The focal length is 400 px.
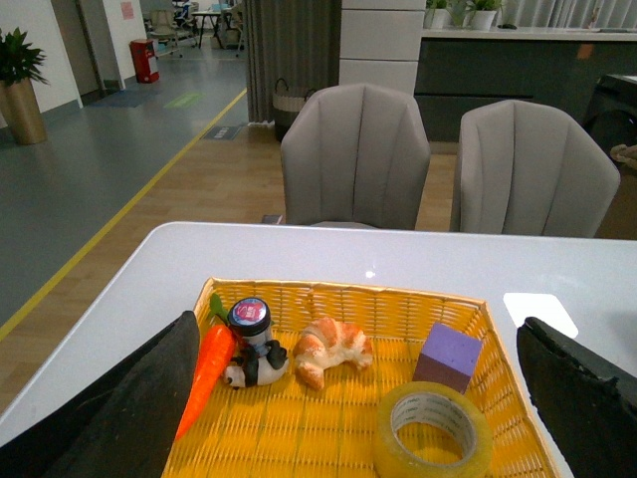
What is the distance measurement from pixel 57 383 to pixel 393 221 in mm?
847

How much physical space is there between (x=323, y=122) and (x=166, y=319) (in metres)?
0.675

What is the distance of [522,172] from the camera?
3.259 ft

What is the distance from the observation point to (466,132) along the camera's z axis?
975 mm

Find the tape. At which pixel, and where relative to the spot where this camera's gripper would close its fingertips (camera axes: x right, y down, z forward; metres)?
[431,433], offset (0.115, 0.183, 0.326)

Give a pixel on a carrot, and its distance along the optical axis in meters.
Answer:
[205,372], 0.431 meters

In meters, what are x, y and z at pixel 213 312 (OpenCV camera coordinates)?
(-0.135, 0.088, 0.516)

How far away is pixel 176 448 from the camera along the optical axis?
15.99 inches

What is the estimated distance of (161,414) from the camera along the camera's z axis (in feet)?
0.268

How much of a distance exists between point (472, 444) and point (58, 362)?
51.2 centimetres

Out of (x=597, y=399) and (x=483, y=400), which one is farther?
(x=483, y=400)

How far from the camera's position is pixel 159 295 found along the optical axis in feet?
2.114

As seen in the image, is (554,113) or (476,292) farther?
(554,113)

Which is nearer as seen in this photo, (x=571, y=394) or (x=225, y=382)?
(x=571, y=394)

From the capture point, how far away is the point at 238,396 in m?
0.461

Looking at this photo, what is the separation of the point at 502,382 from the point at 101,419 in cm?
46.1

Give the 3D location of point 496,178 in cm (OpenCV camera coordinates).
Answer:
(44.8, -16.5, 99.2)

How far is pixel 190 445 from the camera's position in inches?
16.11

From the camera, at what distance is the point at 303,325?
544mm
